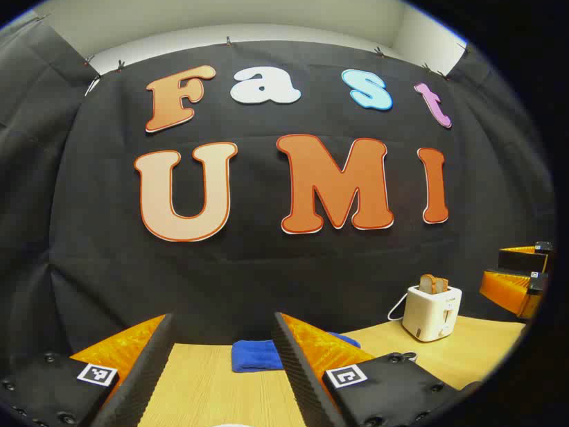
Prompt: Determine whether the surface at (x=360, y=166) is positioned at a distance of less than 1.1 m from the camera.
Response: Yes.

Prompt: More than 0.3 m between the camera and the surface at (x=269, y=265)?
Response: Yes.

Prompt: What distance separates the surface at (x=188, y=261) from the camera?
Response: ~0.583 m.

